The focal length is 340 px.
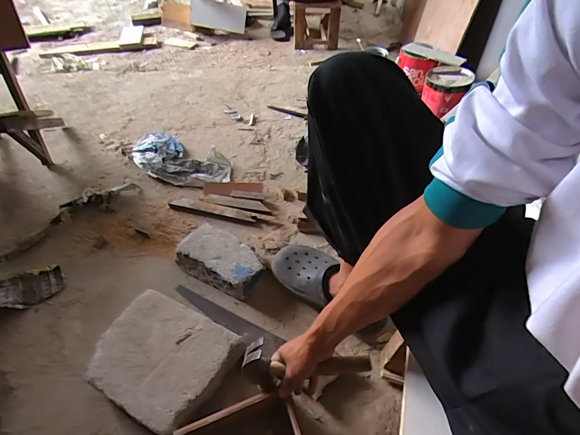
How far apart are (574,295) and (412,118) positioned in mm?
303

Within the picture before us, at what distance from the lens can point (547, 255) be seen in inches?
11.65

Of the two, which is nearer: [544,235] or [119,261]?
[544,235]

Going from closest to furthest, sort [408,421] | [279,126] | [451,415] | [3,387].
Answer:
[451,415]
[408,421]
[3,387]
[279,126]

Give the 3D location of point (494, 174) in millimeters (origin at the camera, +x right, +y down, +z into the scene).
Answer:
(168, -35, 280)

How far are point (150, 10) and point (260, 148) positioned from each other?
57.42 inches

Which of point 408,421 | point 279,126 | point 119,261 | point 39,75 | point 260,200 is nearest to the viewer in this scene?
point 408,421

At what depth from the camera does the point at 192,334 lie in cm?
66.8

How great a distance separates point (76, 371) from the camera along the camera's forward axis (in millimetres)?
684

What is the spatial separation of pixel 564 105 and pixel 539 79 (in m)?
0.027

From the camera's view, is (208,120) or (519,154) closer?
(519,154)

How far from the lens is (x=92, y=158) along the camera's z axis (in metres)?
1.109

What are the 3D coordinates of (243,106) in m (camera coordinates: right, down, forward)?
(-0.183, -0.436, 1.345)

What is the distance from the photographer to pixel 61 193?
1015 millimetres

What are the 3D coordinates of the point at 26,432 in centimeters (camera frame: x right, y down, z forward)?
(-47.4, 38.7, 61.6)

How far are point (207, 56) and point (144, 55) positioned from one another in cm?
31.6

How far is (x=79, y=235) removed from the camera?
2.964 feet

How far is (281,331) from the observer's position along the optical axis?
2.429ft

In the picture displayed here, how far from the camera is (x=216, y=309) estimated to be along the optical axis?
0.768 metres

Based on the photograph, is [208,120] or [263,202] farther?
[208,120]

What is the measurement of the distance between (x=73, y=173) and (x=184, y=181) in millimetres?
368

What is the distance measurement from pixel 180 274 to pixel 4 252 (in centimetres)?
45.6

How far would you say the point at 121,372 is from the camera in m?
0.620
